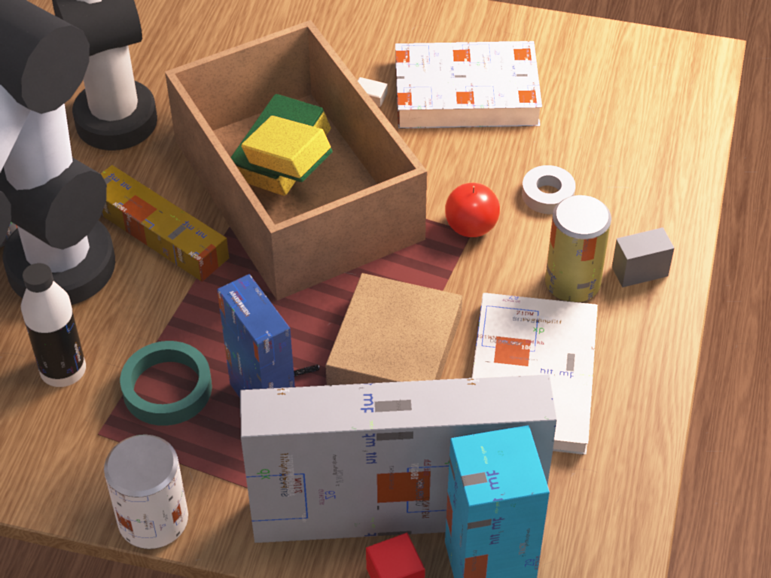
Is the book at (x=543, y=350) farther from the camera than point (x=762, y=276), or is it the other way around?
A) point (x=762, y=276)
B) the book at (x=543, y=350)
=> A
Is point (x=469, y=223) farther from the camera than the box at (x=254, y=339), or is it the other way around?
A) point (x=469, y=223)
B) the box at (x=254, y=339)
=> A
Is point (x=653, y=40) farther from the camera than point (x=154, y=517), or is it the other way around?
A) point (x=154, y=517)
B) point (x=653, y=40)
=> B
Is point (x=623, y=80) farther from the camera than point (x=315, y=341), or is it the other way around?
A) point (x=623, y=80)
B) point (x=315, y=341)
=> A
Next, the distance between the box at (x=254, y=339) and the book at (x=543, y=350).
A) 0.36 m
B) 0.76 m
=> A
